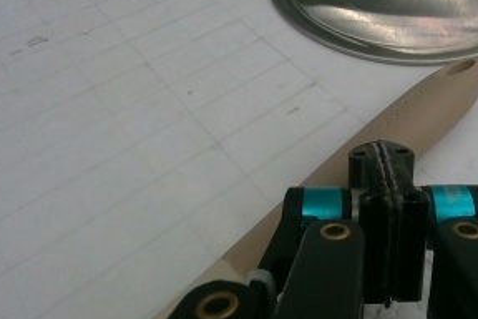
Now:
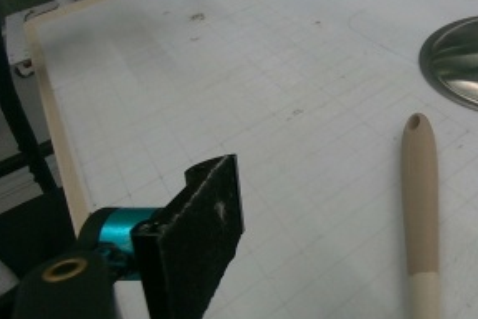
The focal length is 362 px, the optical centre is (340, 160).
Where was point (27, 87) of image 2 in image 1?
out of view
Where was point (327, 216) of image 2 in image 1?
[1, 246]
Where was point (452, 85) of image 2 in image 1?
[309, 12]
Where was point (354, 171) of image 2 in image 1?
[94, 152]
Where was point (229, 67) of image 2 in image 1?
out of view
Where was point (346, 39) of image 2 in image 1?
out of view
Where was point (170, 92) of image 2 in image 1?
out of view
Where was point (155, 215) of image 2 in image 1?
on the gripper
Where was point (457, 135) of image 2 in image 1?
[294, 90]
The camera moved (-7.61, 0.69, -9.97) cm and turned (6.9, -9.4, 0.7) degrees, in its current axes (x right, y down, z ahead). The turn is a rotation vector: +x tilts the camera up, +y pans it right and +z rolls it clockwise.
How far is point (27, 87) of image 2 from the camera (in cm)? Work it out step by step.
In image 1: out of view, so can't triangulate
Estimated depth ≈ 166.2 cm
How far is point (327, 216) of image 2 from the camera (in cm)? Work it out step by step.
In image 1: (1, 246)
Lens distortion: small
Corrected for the turn = (1, 246) rotated by (-6.9, 9.4, -0.7) degrees = (91, 283)
Parallax in x = 91 − 327 = -236 px
Pixels from centre = 91 − 340 = -249 px
Depth = (focal length × move right − pixels from centre × move ahead) ÷ parallax = (362 × (-7.61) − (-249) × (-9.97)) ÷ (-236) = (-2754.82 − 2482.53) ÷ (-236) = -5237.35 ÷ (-236) = 22.2 cm
